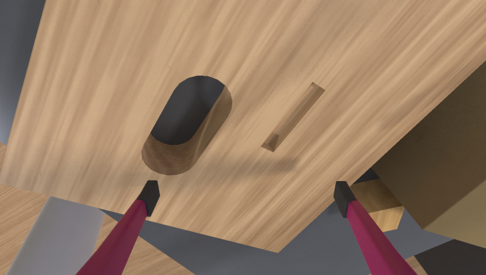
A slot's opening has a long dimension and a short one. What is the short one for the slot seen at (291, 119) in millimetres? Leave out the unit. 10
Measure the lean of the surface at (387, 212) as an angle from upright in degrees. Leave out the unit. 89
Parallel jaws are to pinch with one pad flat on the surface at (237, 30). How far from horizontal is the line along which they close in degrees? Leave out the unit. 90
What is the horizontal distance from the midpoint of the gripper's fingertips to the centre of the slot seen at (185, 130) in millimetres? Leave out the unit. 43
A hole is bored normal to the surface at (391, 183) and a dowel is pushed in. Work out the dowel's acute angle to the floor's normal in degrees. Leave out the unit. 90
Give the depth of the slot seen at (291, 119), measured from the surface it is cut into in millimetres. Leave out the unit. 7
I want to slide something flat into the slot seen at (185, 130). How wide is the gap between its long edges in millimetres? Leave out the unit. 32
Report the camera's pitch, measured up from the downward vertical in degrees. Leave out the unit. 36
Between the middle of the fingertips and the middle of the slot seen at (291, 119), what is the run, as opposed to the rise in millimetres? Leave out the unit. 43
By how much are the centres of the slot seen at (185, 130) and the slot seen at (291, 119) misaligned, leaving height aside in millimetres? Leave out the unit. 61
